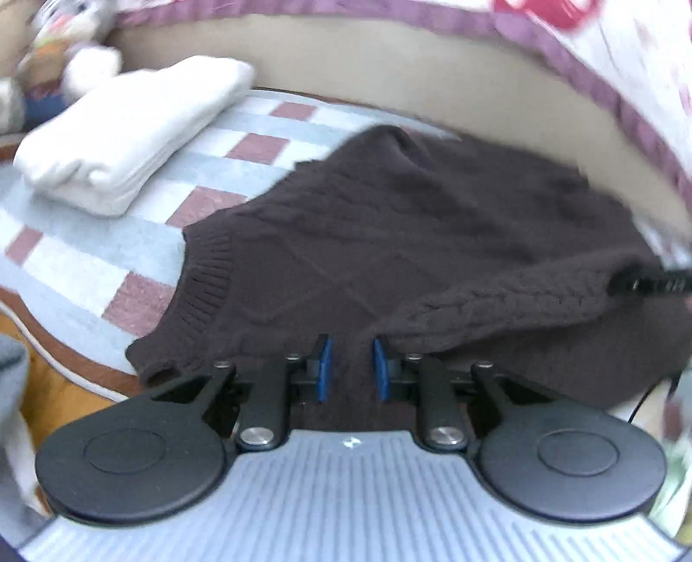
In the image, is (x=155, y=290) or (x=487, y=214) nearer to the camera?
(x=155, y=290)

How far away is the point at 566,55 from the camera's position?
310 mm

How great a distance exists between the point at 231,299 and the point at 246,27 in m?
0.506

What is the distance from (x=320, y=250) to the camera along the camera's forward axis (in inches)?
10.46

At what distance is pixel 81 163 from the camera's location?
0.774ft

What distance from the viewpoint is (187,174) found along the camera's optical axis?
33.5cm

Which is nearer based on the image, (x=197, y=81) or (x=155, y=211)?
(x=155, y=211)

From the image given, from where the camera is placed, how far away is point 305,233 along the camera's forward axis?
0.894ft

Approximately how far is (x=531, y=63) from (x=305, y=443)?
1.811ft

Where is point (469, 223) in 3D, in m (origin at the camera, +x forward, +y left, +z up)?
(0.308, -0.119, 0.053)

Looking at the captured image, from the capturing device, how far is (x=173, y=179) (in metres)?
0.328

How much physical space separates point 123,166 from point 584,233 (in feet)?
1.835

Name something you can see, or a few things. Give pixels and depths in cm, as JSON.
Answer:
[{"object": "checked blanket", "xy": [87, 260], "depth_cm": 24.7}]

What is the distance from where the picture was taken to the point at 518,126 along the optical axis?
45.4 cm

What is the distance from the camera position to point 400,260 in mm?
274

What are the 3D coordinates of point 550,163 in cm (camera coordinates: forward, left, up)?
(44.8, -33.6, 19.0)

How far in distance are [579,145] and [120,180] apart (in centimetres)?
67.5
